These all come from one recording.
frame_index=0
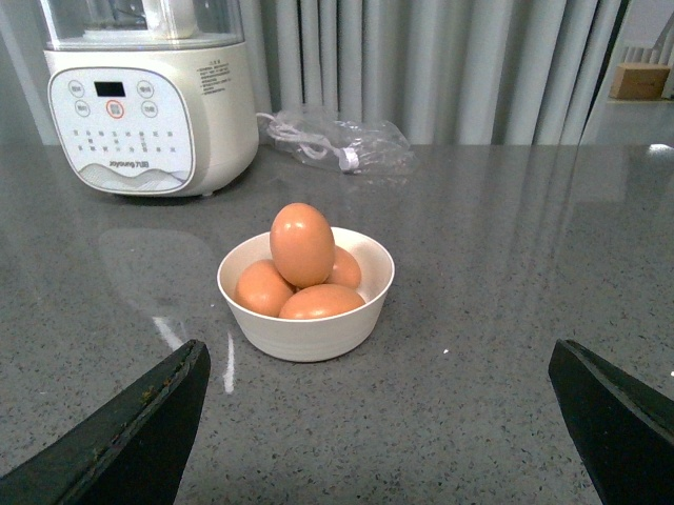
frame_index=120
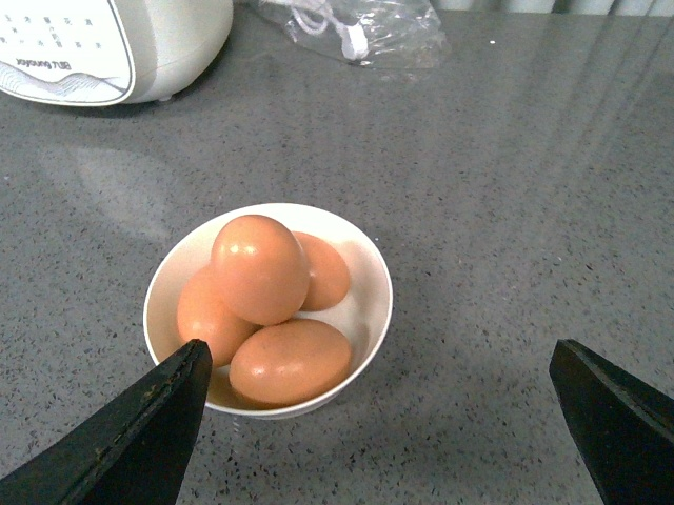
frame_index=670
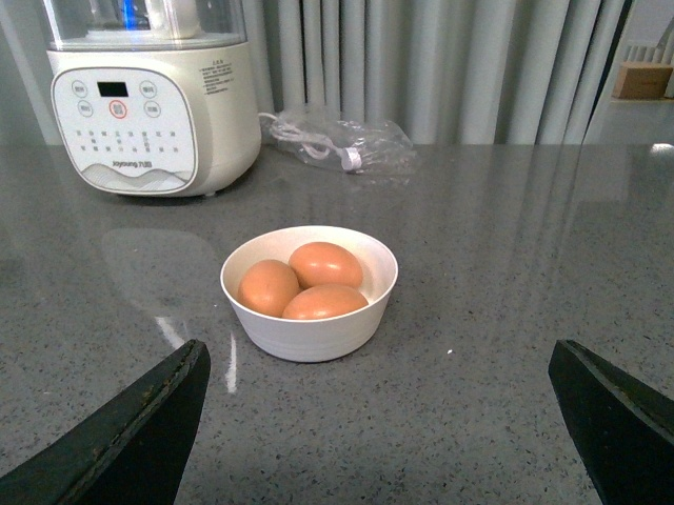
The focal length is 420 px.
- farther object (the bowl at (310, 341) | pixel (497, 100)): pixel (497, 100)
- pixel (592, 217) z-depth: 45.6 centimetres
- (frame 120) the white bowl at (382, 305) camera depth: 20.1 centimetres
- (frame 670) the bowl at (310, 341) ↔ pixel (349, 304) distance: 3.2 centimetres
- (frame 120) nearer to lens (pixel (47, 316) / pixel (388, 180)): pixel (47, 316)
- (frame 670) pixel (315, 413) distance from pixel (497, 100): 64.4 centimetres
